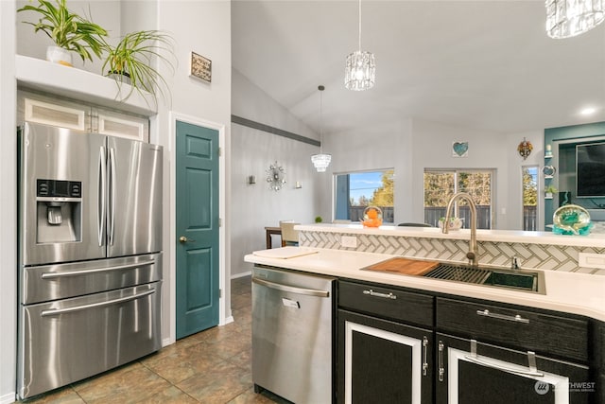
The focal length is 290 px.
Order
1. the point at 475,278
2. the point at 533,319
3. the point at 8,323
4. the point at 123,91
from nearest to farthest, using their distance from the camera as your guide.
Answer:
the point at 533,319 → the point at 475,278 → the point at 8,323 → the point at 123,91

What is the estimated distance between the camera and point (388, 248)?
2.13 metres

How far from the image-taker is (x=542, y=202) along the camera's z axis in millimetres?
5977

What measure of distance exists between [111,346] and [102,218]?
38.7 inches

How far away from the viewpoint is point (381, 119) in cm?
662

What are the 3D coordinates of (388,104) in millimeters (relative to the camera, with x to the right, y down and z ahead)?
(1733, -1950, 5867)

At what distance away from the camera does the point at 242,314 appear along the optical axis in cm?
352

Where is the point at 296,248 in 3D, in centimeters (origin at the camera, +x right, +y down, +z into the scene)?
(-5, 38, 242)

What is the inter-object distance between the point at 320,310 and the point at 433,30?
148 inches

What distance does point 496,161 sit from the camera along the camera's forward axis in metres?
6.30

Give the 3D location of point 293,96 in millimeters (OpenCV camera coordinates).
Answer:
(-190, -2225, 6211)

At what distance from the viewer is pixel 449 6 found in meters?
3.32

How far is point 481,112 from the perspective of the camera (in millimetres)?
5586

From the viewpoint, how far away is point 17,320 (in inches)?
76.2

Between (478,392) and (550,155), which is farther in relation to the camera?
(550,155)

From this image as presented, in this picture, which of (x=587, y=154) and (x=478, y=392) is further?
(x=587, y=154)

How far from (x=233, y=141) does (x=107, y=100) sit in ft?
10.1

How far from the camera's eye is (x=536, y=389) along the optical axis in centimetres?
111

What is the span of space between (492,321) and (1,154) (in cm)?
291

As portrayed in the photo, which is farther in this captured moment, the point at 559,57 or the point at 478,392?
the point at 559,57

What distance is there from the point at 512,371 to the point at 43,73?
3.19 m

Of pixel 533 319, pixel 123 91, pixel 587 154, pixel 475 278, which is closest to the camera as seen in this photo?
pixel 533 319

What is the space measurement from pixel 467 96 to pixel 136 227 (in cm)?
547
